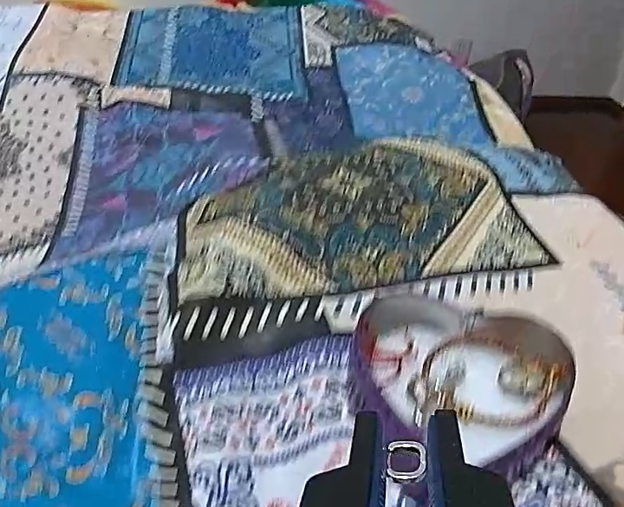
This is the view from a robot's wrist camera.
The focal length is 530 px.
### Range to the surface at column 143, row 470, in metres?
0.210

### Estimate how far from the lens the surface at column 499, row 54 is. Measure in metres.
1.752

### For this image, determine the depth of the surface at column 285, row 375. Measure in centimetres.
24.9

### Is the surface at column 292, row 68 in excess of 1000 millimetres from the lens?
nope

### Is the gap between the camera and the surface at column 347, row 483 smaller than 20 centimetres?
yep

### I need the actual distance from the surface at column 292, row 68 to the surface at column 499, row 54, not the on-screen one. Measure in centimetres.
134.3

